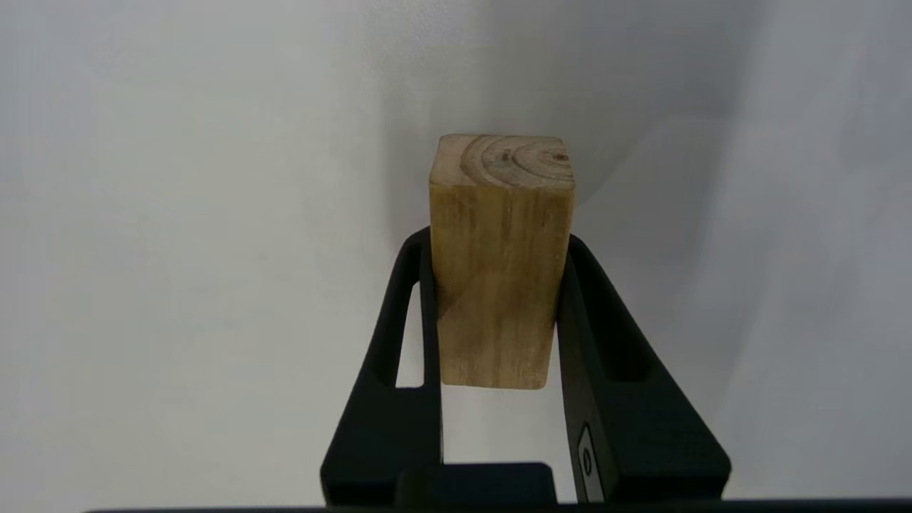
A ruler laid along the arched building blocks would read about 6.5 centimetres.
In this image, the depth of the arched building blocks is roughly 10.3 centimetres.
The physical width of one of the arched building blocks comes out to 2.9 centimetres.
